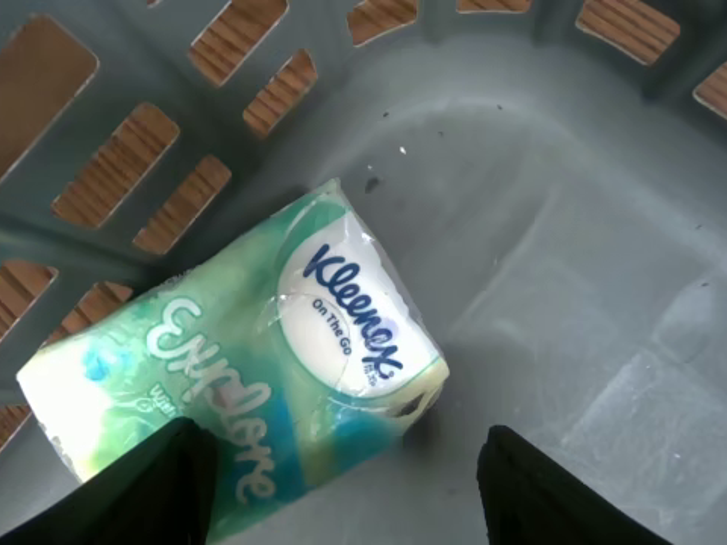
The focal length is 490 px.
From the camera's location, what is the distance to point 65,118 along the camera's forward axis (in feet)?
0.243

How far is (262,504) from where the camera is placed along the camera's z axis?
0.321ft

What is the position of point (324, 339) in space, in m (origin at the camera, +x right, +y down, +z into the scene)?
(-0.008, 0.014, 0.100)

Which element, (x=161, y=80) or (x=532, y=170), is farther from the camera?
(x=532, y=170)

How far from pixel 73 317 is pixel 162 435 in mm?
44

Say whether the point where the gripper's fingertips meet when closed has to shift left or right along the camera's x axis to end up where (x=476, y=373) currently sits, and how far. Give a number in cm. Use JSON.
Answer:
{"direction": "right", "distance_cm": 3.3}

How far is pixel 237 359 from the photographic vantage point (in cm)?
9.9

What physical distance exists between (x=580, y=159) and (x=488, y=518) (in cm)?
8.7

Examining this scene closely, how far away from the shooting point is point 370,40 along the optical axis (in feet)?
0.386

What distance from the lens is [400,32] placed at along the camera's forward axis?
0.119m

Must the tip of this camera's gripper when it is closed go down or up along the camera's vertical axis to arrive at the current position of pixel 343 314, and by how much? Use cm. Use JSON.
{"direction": "up", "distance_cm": 2.6}

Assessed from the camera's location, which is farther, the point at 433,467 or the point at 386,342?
the point at 433,467

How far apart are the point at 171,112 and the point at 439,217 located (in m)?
0.069

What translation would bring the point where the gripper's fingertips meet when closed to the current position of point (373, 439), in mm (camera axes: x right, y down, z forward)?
(7, 0, 6)

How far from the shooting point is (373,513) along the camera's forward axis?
4.81 inches

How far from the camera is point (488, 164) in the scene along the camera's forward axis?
0.129m

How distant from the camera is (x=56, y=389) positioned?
0.095 metres

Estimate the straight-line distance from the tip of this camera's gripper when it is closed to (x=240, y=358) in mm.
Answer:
27

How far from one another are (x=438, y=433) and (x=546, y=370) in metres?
0.030

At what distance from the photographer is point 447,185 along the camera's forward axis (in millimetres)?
129

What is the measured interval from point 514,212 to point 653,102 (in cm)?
3.8

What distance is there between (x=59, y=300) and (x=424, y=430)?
8.8cm

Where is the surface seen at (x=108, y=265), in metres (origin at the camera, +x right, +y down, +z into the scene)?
(-0.055, -0.001, 0.104)

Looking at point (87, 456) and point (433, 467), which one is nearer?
point (87, 456)

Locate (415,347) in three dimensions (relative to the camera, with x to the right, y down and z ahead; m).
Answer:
(0.011, 0.015, 0.101)
